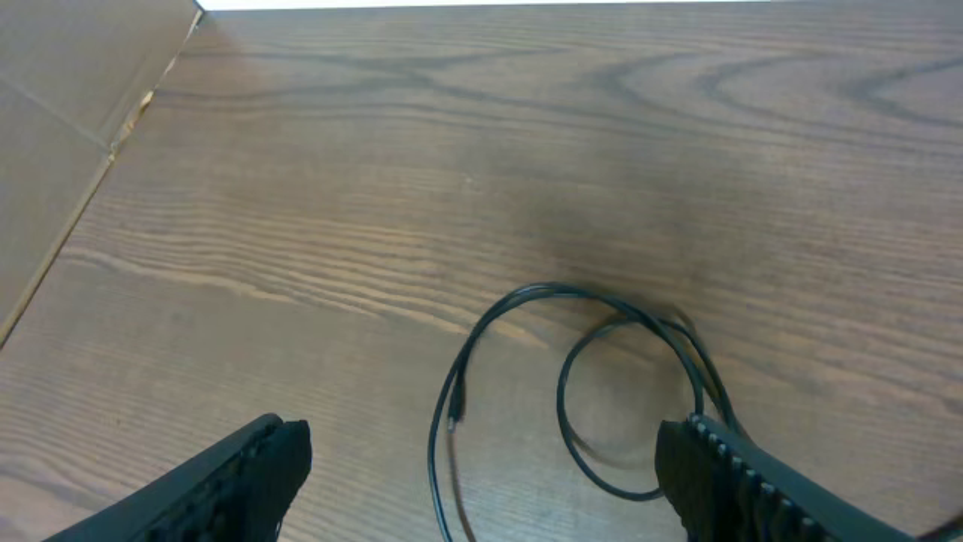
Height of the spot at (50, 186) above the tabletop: 1.5 inches
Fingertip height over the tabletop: 9.9 inches
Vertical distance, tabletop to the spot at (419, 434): 0.0 inches
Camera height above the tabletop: 13.8 inches
